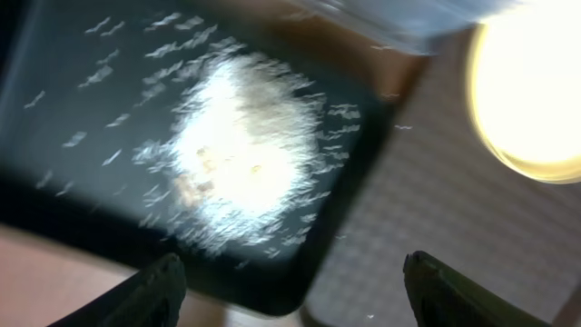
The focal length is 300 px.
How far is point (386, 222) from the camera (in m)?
0.268
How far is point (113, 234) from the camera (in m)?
0.225
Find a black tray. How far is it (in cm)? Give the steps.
Pixel: (89, 218)
Edge pixels: (136, 266), (224, 20)
Apparent size = sqrt((224 - 136)^2 + (266 - 20)^2) = 261 px
True size: about 18.9 cm
Distance from the camera = focal length * true size / apparent size = 300 * 18.9 / 261 = 21.7 cm
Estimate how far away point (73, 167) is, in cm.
22.0
